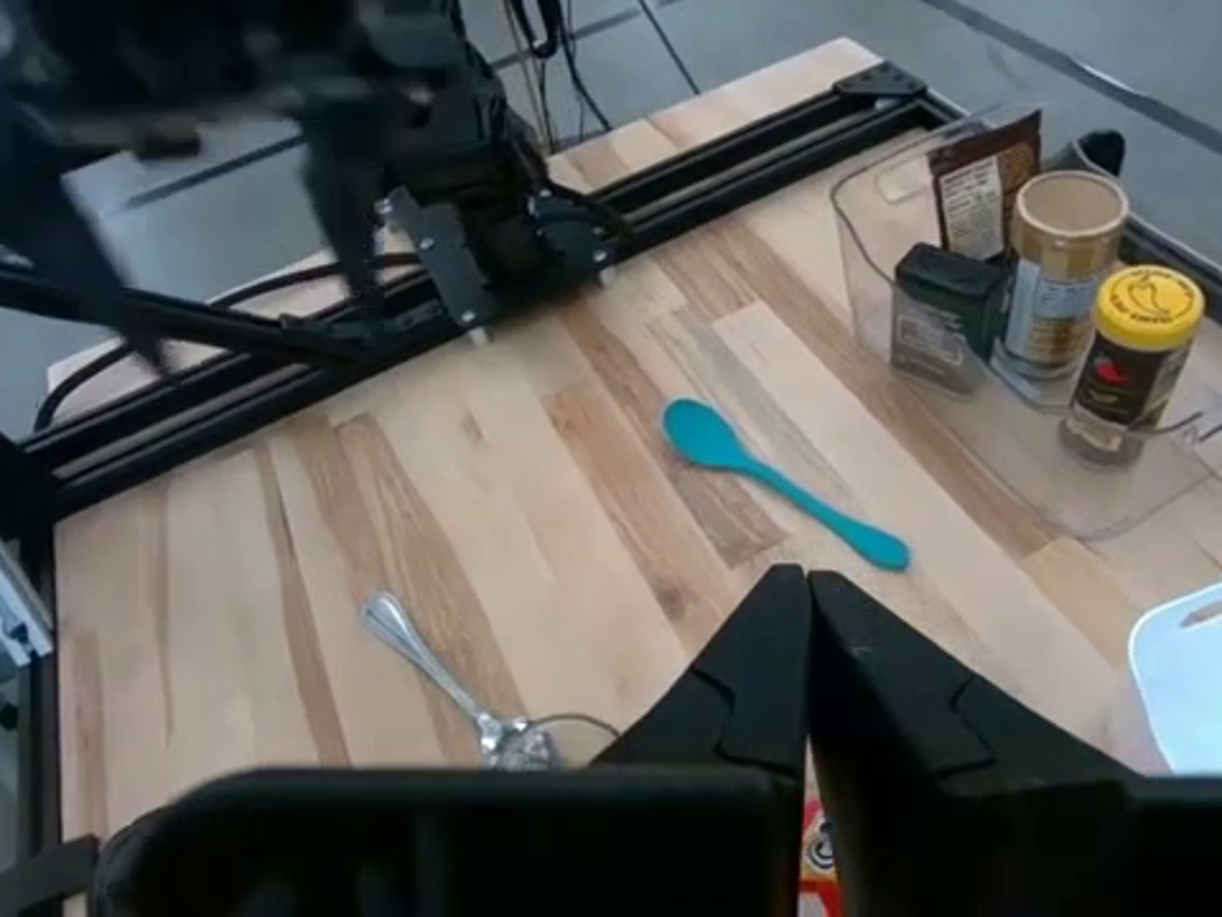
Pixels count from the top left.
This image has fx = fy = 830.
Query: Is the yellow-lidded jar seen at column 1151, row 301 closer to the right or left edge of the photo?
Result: Right
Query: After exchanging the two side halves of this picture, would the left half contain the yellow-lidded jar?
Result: Yes
